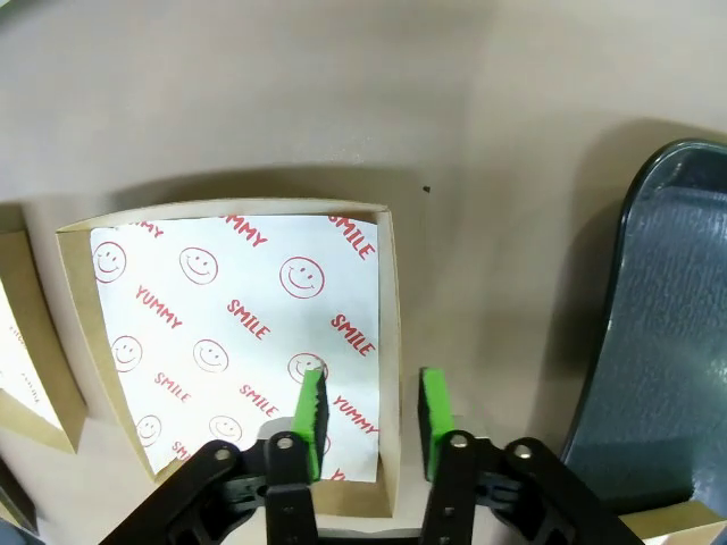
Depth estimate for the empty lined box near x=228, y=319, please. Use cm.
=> It's roughly 17.1 cm from the lens.
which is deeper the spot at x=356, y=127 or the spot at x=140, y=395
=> The spot at x=140, y=395.
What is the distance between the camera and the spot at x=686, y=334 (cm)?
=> I'd estimate 14.6 cm.
